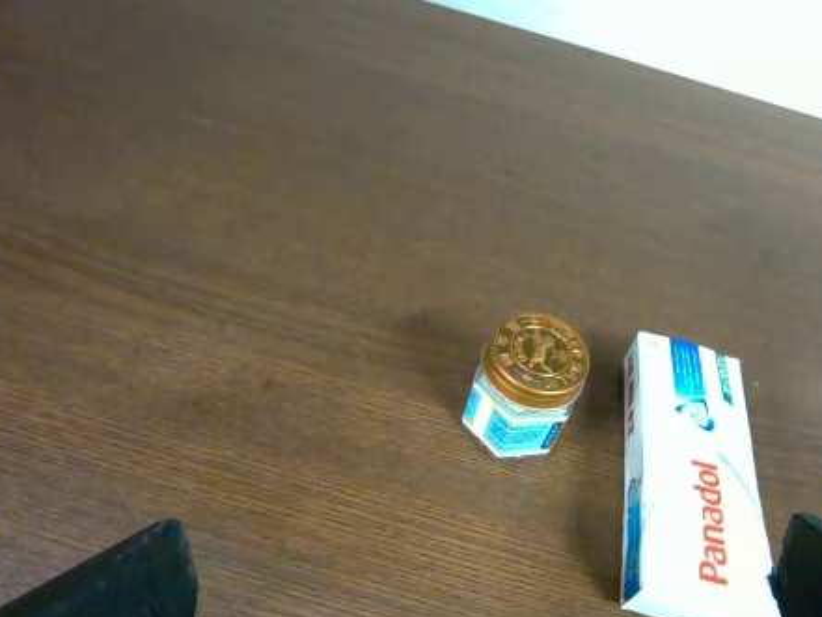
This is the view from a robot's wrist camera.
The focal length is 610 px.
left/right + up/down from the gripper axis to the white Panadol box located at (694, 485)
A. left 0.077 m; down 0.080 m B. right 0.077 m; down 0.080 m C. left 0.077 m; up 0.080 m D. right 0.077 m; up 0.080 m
B
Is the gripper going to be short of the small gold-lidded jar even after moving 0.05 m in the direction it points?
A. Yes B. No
A
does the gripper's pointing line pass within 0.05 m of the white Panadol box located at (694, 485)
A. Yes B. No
B
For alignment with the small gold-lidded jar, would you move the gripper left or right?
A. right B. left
A
